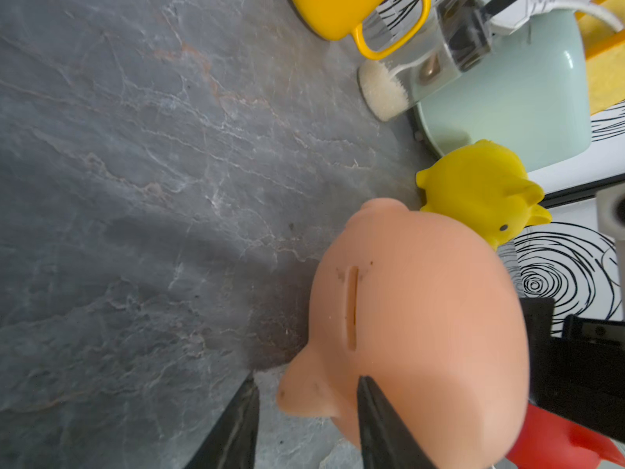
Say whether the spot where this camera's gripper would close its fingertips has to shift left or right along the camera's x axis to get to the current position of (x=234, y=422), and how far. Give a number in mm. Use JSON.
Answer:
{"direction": "left", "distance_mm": 19}

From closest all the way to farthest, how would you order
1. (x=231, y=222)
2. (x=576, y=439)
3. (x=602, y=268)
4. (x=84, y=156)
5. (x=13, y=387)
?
(x=13, y=387)
(x=84, y=156)
(x=231, y=222)
(x=576, y=439)
(x=602, y=268)

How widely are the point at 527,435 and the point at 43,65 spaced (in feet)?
1.376

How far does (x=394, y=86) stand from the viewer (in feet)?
0.875

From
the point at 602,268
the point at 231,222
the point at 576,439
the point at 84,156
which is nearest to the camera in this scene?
the point at 84,156

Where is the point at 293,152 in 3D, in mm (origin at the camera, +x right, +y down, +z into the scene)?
(-14, -55, 190)

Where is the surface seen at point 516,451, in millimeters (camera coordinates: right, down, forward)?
(199, 199, 259)

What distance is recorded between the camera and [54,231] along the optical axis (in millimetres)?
93

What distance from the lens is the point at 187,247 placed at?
0.124 meters

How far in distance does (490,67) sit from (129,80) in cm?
33.9

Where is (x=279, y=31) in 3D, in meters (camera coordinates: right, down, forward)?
(-0.026, -0.150, 0.208)

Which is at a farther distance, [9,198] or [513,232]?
[513,232]

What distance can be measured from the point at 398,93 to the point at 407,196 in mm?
103

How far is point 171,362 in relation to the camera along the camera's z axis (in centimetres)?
10.9

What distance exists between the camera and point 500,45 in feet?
0.921

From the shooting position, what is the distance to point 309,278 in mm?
174

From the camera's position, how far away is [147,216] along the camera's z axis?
0.377 ft

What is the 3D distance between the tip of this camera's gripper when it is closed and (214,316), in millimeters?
57

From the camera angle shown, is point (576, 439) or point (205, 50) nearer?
point (205, 50)

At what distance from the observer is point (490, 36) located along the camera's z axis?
222 millimetres

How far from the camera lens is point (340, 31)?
237 millimetres

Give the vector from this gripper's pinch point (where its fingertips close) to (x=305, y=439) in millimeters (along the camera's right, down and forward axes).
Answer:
(-2, 56, 51)

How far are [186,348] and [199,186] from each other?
0.073 meters

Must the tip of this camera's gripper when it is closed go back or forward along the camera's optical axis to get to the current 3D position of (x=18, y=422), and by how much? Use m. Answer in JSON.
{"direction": "back", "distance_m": 0.017}

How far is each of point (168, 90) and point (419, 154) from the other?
32.3 centimetres

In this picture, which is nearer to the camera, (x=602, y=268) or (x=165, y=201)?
(x=165, y=201)

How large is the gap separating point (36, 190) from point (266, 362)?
0.387ft
